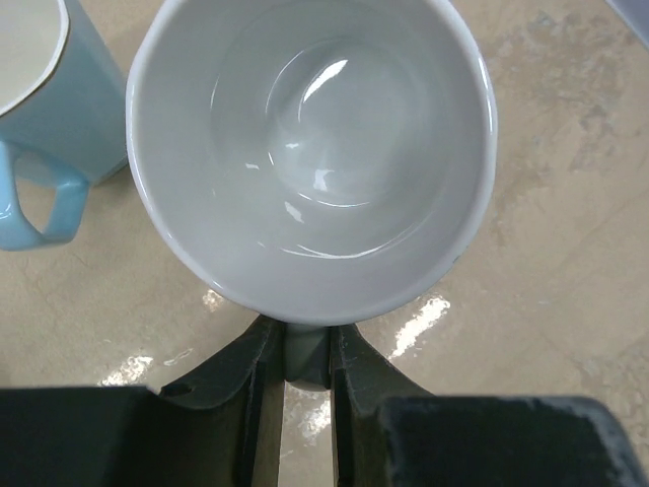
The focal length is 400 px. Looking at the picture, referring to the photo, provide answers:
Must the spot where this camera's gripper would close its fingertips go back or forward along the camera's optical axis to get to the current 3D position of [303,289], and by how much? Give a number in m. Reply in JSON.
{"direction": "back", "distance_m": 0.033}

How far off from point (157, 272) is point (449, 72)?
0.199 metres

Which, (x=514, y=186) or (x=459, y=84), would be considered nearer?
(x=459, y=84)

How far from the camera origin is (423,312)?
25.6 cm

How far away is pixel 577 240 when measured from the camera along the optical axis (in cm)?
28.0

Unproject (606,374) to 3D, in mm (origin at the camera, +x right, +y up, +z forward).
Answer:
(192, -89, 272)

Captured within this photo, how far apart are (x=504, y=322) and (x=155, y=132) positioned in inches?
9.54

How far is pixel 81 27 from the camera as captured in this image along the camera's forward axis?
0.144 meters

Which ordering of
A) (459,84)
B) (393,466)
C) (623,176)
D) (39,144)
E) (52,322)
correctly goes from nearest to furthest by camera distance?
(393,466), (459,84), (39,144), (52,322), (623,176)

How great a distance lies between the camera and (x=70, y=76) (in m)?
0.141

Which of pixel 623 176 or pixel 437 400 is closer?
pixel 437 400

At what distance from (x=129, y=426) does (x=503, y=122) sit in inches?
11.96

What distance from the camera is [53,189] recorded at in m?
0.230

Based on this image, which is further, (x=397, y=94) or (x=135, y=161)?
(x=397, y=94)

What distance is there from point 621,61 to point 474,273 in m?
0.210

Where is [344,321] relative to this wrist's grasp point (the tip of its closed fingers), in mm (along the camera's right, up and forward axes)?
(12, 4, -41)

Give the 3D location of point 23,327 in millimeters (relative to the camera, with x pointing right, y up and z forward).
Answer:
(-173, -45, 220)

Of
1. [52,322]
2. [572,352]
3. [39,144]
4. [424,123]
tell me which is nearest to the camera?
[424,123]

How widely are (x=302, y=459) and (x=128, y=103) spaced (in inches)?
8.49

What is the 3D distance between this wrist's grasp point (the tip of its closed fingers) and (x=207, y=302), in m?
0.111

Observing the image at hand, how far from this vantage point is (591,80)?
0.297 metres

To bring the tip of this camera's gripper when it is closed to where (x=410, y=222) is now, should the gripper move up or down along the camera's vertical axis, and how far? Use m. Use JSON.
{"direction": "up", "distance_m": 0.032}

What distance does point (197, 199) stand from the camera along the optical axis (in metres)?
0.117

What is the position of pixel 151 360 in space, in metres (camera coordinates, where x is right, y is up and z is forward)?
(-0.104, -0.066, 0.228)

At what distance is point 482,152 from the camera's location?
0.311 feet

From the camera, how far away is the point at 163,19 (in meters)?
0.091

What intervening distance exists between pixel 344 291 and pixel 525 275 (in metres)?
0.205
